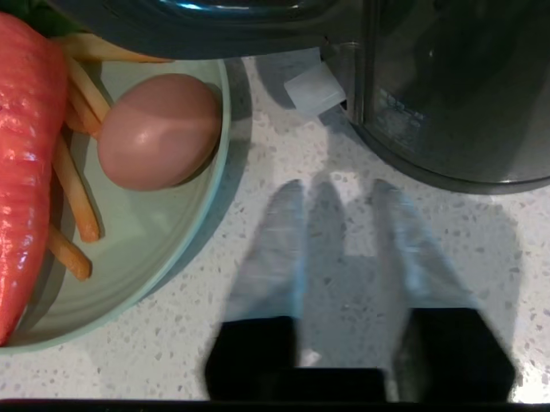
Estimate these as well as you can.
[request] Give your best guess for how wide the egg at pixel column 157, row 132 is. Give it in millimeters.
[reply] 54 mm
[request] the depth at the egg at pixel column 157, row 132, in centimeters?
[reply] 16.0 cm
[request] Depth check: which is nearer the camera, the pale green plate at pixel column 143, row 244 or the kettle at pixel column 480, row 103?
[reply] the kettle
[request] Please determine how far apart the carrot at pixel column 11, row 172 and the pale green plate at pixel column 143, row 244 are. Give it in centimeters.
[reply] 6.5 cm
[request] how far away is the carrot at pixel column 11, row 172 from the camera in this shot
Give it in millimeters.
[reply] 167 mm
